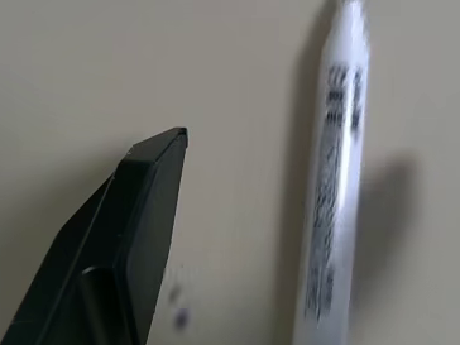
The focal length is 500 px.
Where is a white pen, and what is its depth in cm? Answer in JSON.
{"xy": [335, 166], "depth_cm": 13.8}
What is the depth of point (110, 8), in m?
0.15
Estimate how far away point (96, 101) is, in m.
0.15
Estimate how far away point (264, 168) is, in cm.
14.5
